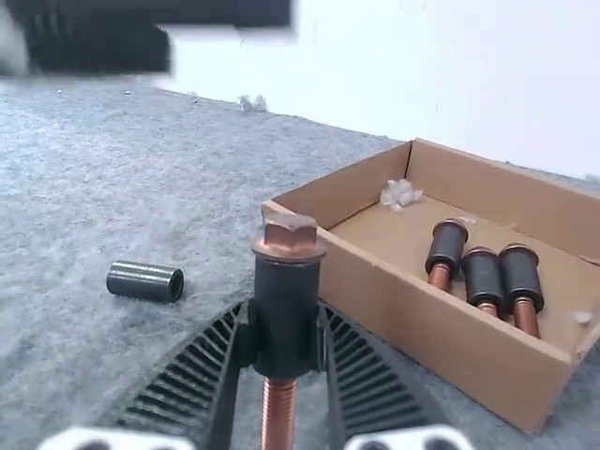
Query: Please work out how wide the loose black sleeve is. Measure in centimetres.
Result: 2
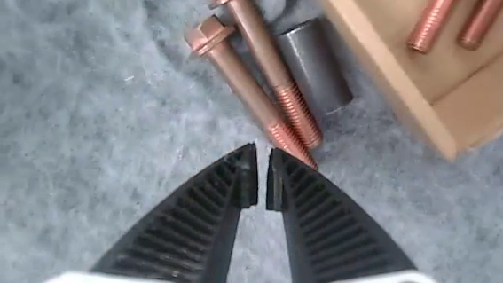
Query: Please work out how wide the sleeve is. Measure in centimetres.
Result: 2
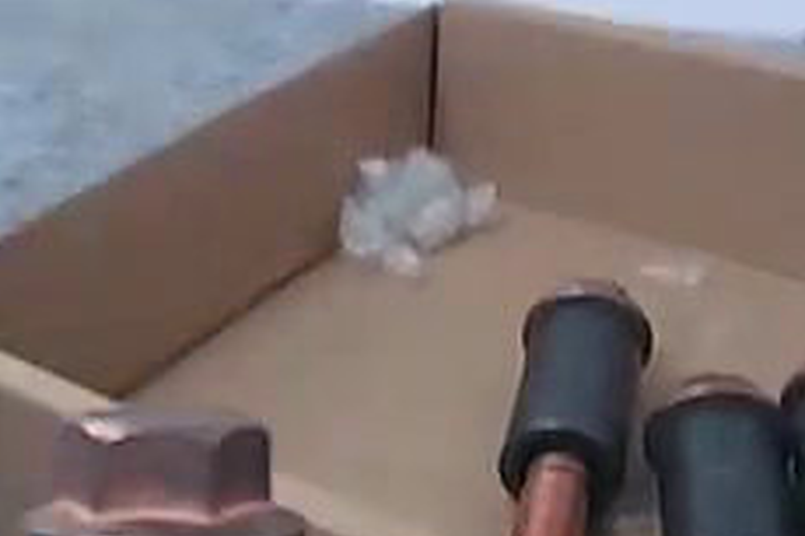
Query: Please work out how wide the small whitish scrap is. Measure in centimetres.
Result: 2
